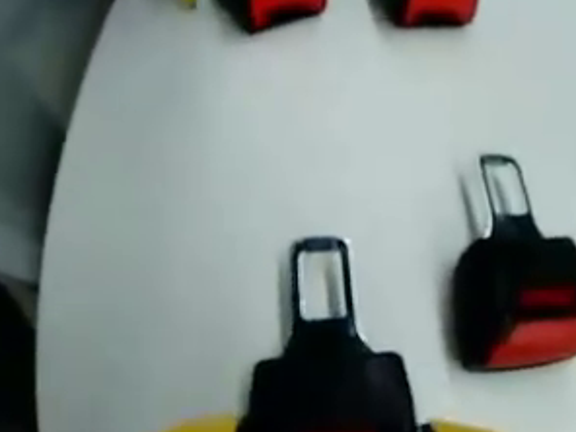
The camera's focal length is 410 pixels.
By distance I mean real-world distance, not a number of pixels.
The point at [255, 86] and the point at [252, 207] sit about 7 cm from each other.
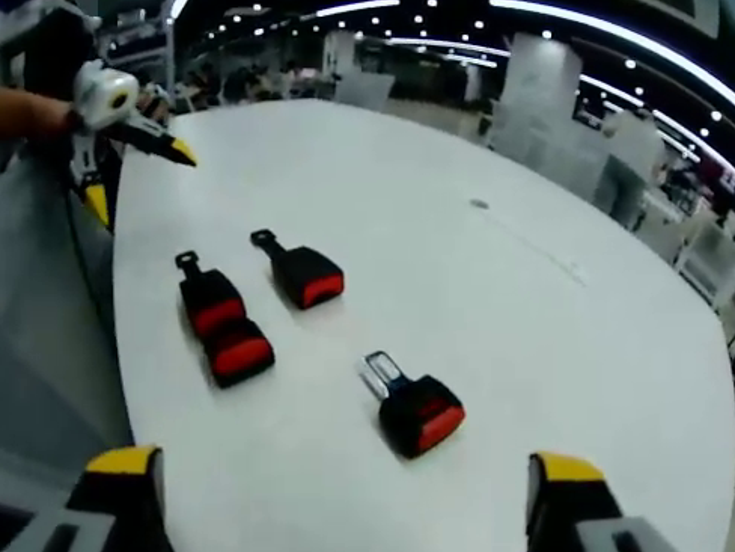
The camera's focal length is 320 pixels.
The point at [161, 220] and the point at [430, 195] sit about 47 cm from each other.
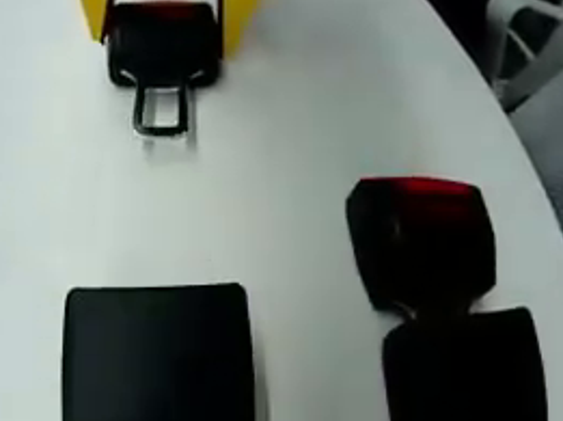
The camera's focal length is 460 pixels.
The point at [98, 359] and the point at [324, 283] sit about 9 cm from each other.
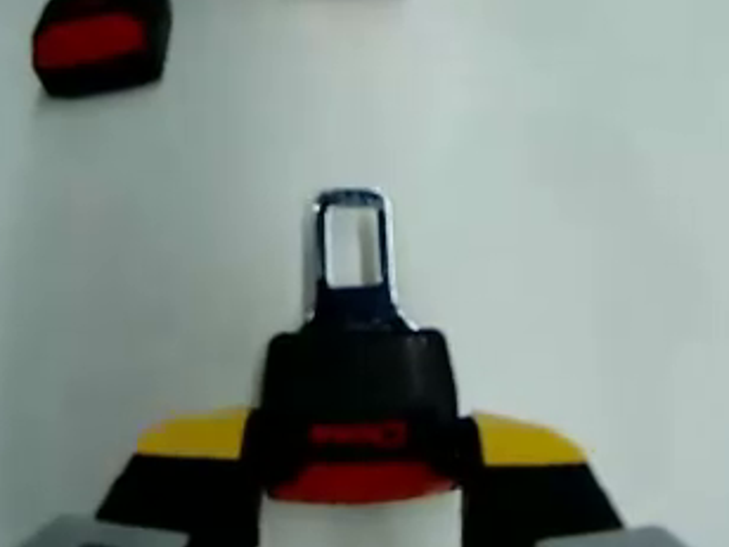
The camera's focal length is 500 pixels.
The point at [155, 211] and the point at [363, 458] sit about 10 cm from each other.
